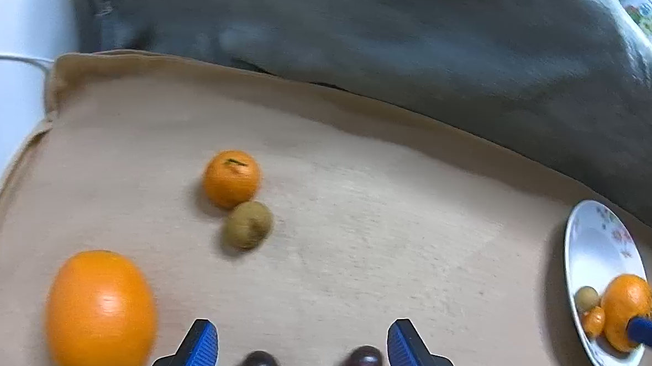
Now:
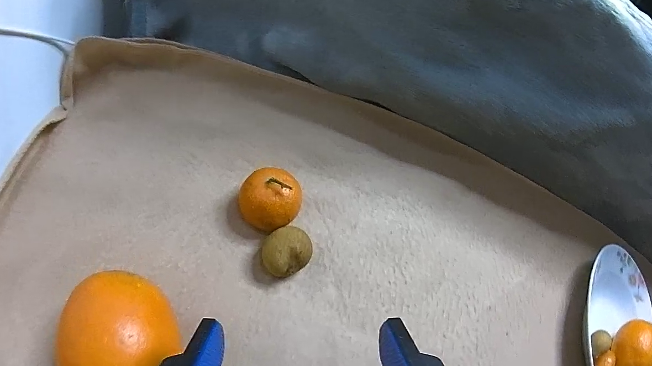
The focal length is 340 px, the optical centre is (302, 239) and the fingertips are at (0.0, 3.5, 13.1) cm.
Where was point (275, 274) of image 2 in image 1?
[240, 246]
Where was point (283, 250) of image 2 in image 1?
[245, 222]
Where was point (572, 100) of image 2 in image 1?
[519, 57]
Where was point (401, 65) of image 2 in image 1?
[345, 45]
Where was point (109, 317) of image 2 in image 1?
[93, 294]
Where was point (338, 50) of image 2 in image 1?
[288, 40]
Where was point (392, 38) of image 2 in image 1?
[332, 21]
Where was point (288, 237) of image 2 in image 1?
[248, 210]
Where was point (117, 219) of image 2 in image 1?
[98, 212]
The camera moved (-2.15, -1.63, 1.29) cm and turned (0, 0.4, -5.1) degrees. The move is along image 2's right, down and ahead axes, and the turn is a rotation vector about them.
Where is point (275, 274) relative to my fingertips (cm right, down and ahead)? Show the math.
In image 1: (240, 246)
Lens distortion: small
Corrected for the turn = (240, 246) rotated by (0, -0.4, 5.1) degrees = (237, 240)
Disparity in x = 237 - 275 = -38 px
Pixels from centre = 237 - 302 = -65 px
Depth = (focal length · move right - pixels from centre · move ahead) / disparity = (340 · (-2.15) - (-65) · 1.29) / (-38) = (-731 - (-83.85)) / (-38) = -647.15 / (-38) = 17.0 cm
Right of the camera = (x - centre x) · depth / focal length = (275 - 302) · 17.0 / 340 = -1.4 cm
Down from the camera = (y - centre y) · depth / focal length = (274 - 239) · 17.0 / 340 = 1.8 cm
Offset = (right, down, depth) - fingertips = (-1.4, 1.8, 17.0) - (0.0, 3.5, 13.1) = (-1.4, -1.7, 3.9) cm
If I closed now, would that point be between the fingertips? no
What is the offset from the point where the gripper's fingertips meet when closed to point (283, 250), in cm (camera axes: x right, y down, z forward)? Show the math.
In image 1: (245, 222)
Lens distortion: small
Corrected for the turn = (245, 222) rotated by (0, -0.4, 5.1) degrees = (244, 217)
Disparity in x = 244 - 283 = -39 px
Pixels from centre = 244 - 302 = -58 px
Depth = (focal length · move right - pixels from centre · move ahead) / disparity = (340 · (-2.15) - (-58) · 1.29) / (-39) = (-731 - (-74.82)) / (-39) = -656.18 / (-39) = 16.8 cm
Right of the camera = (x - centre x) · depth / focal length = (283 - 302) · 16.8 / 340 = -0.9 cm
Down from the camera = (y - centre y) · depth / focal length = (250 - 239) · 16.8 / 340 = 0.5 cm
Offset = (right, down, depth) - fingertips = (-0.9, 0.5, 16.8) - (0.0, 3.5, 13.1) = (-0.9, -3.0, 3.7) cm
If I closed now, would that point be between the fingertips? no
